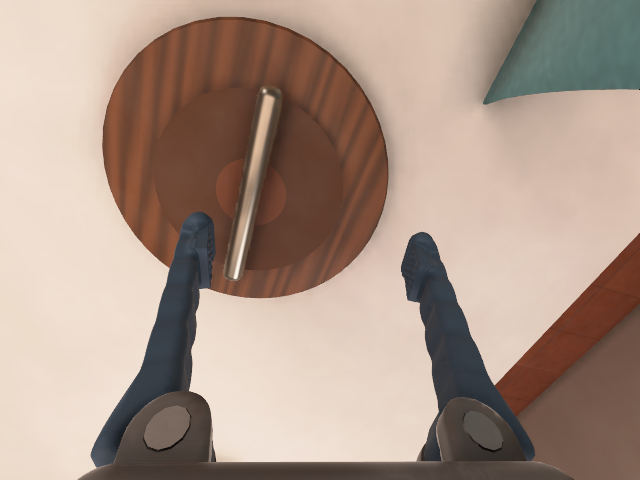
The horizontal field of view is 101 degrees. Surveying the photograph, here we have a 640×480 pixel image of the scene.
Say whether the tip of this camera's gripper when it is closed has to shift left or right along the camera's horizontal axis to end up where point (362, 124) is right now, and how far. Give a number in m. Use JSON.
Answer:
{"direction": "right", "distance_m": 0.037}

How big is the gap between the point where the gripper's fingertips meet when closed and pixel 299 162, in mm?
69

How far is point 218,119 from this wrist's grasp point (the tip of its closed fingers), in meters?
0.112

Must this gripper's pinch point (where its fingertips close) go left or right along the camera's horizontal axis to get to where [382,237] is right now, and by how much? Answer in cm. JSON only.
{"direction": "right", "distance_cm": 6.8}

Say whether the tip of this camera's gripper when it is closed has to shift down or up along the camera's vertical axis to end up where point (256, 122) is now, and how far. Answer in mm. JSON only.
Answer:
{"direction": "up", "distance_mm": 80}

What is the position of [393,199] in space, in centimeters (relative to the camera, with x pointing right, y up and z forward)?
(6.9, 3.8, 24.9)

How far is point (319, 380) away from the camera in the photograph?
0.365 meters

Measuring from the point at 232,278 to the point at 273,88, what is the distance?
15.1cm

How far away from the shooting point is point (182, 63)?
0.177m

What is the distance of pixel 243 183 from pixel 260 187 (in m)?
0.012

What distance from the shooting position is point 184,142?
194mm

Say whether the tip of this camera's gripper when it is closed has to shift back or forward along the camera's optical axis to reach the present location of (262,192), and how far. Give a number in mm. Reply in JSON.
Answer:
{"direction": "forward", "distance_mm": 26}

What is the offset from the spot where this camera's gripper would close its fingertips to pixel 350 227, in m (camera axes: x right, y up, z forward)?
(0.032, 0.013, 0.063)

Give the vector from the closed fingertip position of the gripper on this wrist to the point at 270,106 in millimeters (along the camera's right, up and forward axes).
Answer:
(-27, 88, -6)

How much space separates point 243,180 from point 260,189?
0.53 inches

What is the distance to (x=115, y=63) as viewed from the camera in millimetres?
189

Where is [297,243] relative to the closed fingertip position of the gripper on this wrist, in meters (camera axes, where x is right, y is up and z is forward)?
(-0.016, -0.001, 0.061)

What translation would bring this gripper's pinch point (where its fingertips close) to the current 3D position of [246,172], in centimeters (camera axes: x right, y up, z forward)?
(-4.8, 5.1, 1.3)

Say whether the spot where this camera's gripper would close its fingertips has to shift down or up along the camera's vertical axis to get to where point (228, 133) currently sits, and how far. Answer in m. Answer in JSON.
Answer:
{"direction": "up", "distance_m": 0.080}

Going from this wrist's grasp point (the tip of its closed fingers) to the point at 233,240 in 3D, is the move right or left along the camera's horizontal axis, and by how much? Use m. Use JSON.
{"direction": "left", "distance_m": 0.065}
